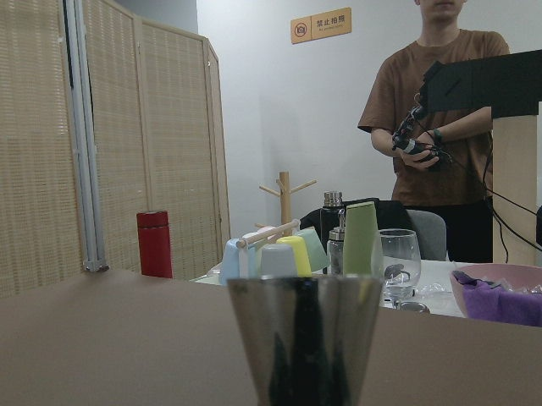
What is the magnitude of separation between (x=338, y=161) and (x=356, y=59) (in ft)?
2.084

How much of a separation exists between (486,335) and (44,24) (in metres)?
1.384

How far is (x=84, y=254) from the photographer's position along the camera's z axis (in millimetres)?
810

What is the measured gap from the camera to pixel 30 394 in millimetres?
376

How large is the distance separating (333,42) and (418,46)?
3.649ft

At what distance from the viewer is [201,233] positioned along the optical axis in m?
1.932

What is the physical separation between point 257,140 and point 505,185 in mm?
1949

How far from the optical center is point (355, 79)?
243.8 cm

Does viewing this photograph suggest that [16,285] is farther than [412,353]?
Yes

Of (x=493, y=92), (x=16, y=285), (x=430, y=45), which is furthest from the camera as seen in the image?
(x=430, y=45)

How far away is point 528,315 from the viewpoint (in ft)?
1.846

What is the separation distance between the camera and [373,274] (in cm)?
61.6

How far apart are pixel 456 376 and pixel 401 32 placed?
233.0 centimetres

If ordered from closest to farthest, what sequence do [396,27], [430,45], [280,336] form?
[280,336] < [430,45] < [396,27]

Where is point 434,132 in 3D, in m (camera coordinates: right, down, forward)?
(0.565, -0.254, 1.369)

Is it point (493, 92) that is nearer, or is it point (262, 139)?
point (493, 92)

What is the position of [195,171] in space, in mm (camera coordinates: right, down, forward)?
(-365, -163, 1885)

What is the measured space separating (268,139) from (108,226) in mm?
1508

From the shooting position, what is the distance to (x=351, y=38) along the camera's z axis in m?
2.421

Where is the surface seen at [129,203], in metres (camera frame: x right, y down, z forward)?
(-0.557, -0.007, 1.542)

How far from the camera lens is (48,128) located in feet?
3.965

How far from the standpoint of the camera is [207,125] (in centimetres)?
194.8

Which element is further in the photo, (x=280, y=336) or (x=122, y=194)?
(x=122, y=194)
